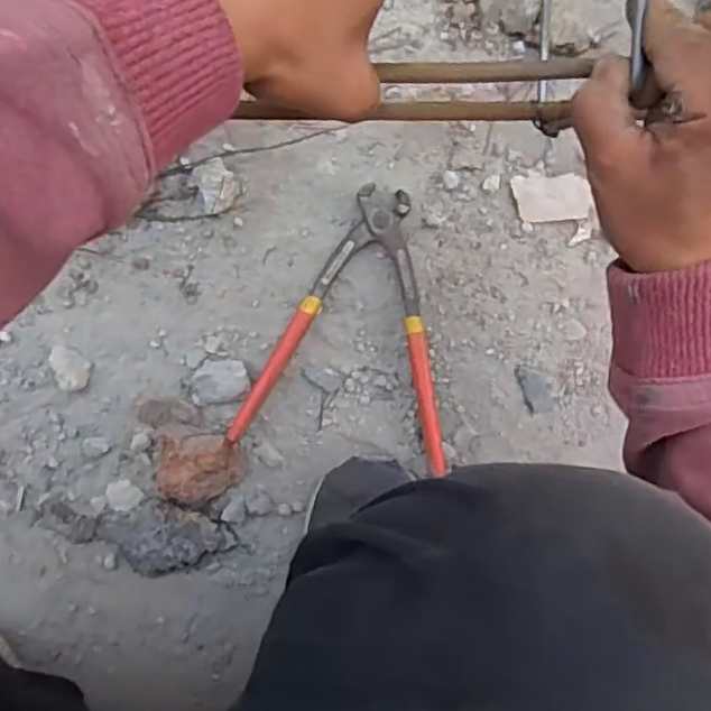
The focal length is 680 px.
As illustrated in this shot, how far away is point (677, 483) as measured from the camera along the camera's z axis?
28.9 centimetres

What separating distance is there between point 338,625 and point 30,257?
136mm

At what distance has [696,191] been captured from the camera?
0.796 ft

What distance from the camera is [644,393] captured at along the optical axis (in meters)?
0.28

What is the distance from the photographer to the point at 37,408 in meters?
0.54

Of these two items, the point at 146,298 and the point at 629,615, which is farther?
the point at 146,298

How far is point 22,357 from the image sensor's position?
0.53 metres

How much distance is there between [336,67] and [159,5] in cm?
7.7

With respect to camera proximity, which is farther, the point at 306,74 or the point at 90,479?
the point at 90,479

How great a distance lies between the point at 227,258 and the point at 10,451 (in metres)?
0.23

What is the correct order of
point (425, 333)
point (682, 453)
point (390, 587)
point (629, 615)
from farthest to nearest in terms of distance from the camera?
point (425, 333), point (682, 453), point (390, 587), point (629, 615)

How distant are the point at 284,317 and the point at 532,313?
0.19m

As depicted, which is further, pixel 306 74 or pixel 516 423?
pixel 516 423

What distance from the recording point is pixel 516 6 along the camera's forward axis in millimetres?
491

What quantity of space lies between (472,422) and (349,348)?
0.11m

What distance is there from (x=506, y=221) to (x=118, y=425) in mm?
342

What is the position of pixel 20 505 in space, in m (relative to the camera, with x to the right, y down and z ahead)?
(-0.268, 0.120, 0.544)

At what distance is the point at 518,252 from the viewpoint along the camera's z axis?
51.8 cm

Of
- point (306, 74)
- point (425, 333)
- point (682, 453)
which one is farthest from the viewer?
point (425, 333)

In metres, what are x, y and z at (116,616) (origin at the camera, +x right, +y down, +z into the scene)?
(-0.195, 0.213, 0.554)

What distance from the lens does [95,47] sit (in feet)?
0.57

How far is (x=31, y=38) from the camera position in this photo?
16.2cm

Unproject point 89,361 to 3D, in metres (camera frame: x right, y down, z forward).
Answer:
(-0.207, 0.005, 0.529)
